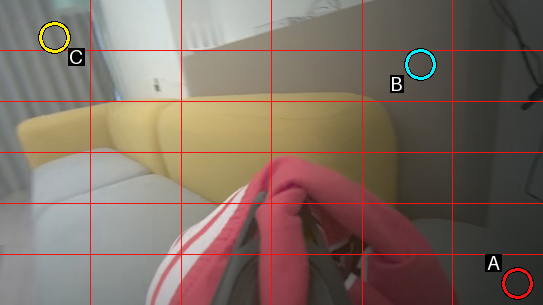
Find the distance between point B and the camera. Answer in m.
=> around 0.72 meters
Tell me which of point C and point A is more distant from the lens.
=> point C
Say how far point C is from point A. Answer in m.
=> around 3.61 meters
